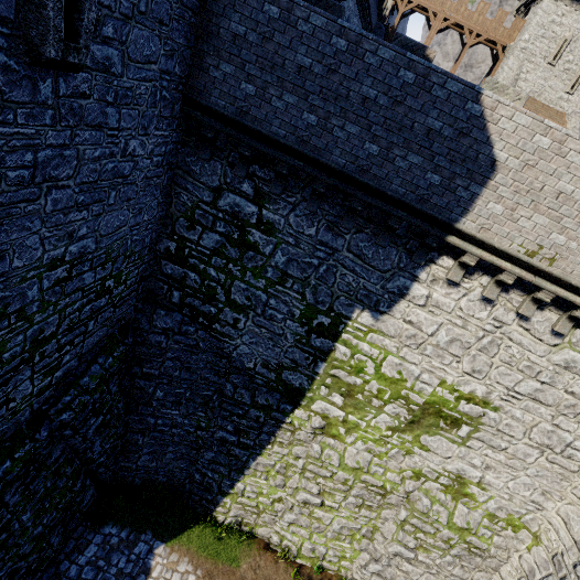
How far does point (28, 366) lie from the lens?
7702 mm

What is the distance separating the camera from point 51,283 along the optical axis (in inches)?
280

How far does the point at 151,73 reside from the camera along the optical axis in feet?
22.5

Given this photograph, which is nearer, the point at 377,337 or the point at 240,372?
the point at 377,337

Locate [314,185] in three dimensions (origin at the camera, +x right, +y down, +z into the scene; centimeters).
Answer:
(62, -250, 836)

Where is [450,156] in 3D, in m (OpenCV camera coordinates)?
(3.43, -2.85, 7.26)

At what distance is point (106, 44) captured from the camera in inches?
221

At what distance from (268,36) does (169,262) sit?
6477 millimetres

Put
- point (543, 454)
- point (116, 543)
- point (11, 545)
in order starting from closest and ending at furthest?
point (11, 545), point (543, 454), point (116, 543)

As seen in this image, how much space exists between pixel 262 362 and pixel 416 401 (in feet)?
16.1

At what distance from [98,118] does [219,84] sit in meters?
2.88

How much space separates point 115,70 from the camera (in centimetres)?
600

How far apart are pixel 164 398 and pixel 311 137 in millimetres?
9535

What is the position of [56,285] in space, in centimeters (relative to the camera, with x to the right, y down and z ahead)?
(-461, -11, 729)

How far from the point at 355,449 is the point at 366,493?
65.9 inches

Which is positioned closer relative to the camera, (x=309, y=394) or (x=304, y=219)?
(x=304, y=219)

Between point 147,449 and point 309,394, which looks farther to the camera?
point 147,449

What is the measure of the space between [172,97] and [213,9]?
76.4 inches

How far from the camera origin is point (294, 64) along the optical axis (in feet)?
23.9

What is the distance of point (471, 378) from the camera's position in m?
9.90

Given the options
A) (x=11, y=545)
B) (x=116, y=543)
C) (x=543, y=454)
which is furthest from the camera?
(x=116, y=543)

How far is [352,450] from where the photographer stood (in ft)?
39.5

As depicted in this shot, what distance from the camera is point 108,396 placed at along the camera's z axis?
10845 mm
